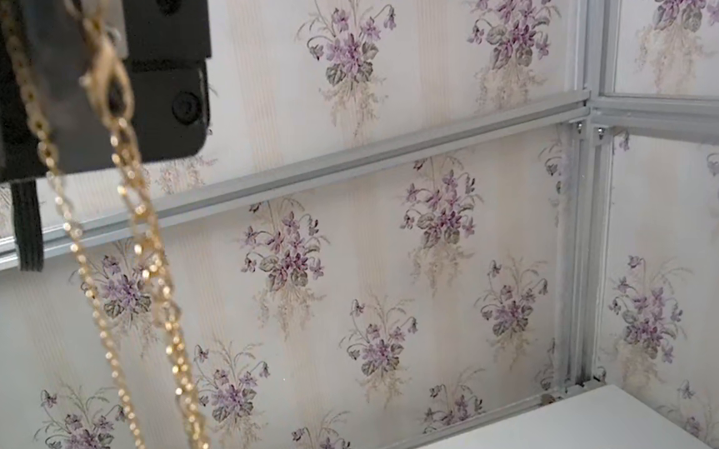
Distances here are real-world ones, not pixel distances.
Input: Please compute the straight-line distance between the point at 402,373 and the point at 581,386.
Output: 30.0 cm
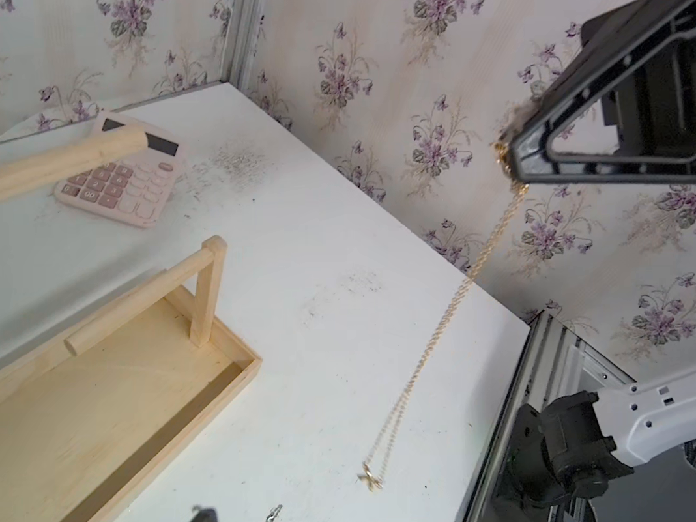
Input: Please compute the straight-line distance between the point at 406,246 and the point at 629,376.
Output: 44.8 cm
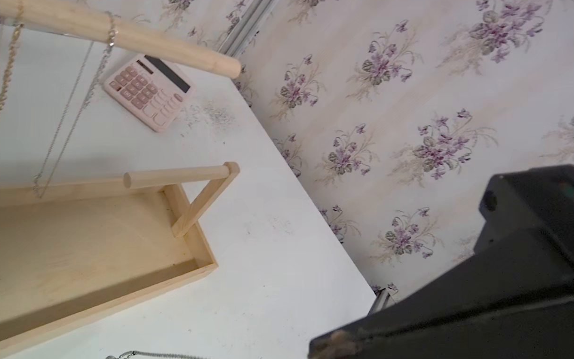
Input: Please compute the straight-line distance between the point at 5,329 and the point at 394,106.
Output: 76.6 cm
